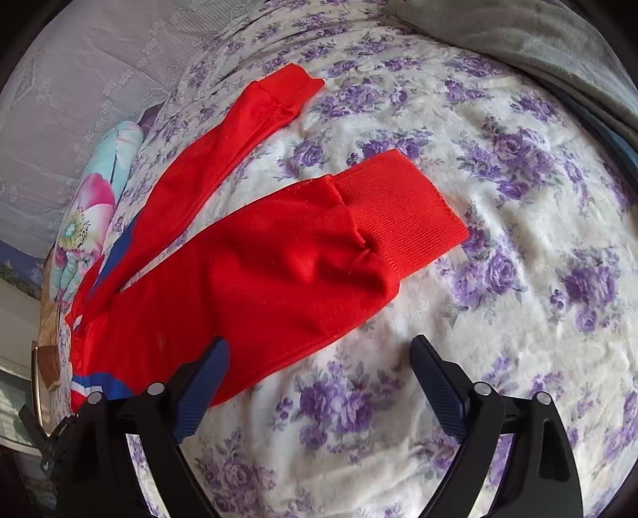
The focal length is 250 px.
From where the picture was taken, the spot at pixel 479,261 is about 109 millimetres away.
The distance of the spot at pixel 294,173 from the spot at pixel 327,74 is about 175 millimetres.
The actual distance between the spot at pixel 378,168 and the spot at pixel 440,240 is close to 58 millimetres.
The direct distance between the spot at pixel 243,128 and the spot at pixel 499,312 works out to 266 millimetres.
